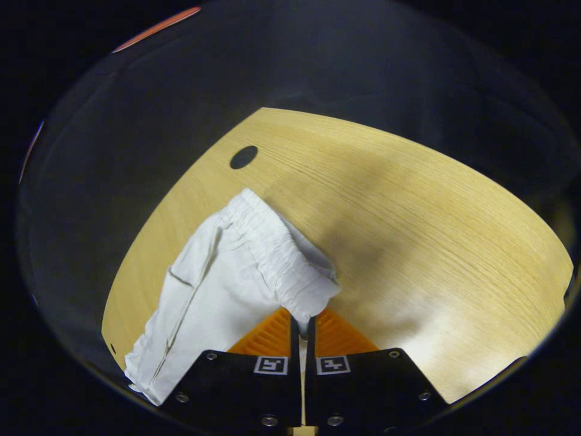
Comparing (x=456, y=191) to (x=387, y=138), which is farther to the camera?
(x=387, y=138)

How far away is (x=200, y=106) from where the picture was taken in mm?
338

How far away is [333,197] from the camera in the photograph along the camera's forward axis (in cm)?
21.7

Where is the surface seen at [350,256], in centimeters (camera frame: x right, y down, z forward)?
(5.7, 4.1, 17.5)

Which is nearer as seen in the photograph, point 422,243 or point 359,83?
point 422,243

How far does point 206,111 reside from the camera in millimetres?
361

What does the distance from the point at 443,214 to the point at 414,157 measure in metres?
0.10

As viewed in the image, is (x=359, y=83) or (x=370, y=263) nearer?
(x=370, y=263)

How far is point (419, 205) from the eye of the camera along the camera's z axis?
17.1cm

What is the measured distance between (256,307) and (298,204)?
13.9 cm

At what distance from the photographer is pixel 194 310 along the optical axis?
191 mm

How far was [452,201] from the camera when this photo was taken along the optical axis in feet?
0.51

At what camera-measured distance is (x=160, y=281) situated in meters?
0.26

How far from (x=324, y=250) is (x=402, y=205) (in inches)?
3.86

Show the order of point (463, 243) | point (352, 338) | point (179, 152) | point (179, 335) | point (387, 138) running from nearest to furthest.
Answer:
point (352, 338) → point (463, 243) → point (179, 335) → point (387, 138) → point (179, 152)

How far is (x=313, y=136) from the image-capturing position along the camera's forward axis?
0.30 m

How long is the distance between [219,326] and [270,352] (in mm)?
128

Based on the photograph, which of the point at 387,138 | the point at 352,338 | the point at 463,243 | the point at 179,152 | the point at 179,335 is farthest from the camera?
the point at 179,152

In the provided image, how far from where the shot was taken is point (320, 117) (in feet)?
1.07

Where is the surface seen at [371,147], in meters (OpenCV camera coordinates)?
(0.111, -0.112, 0.236)

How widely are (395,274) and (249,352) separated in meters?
0.14

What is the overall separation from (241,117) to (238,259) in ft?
1.43

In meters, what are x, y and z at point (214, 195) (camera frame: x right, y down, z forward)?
(-0.130, -0.044, 0.313)
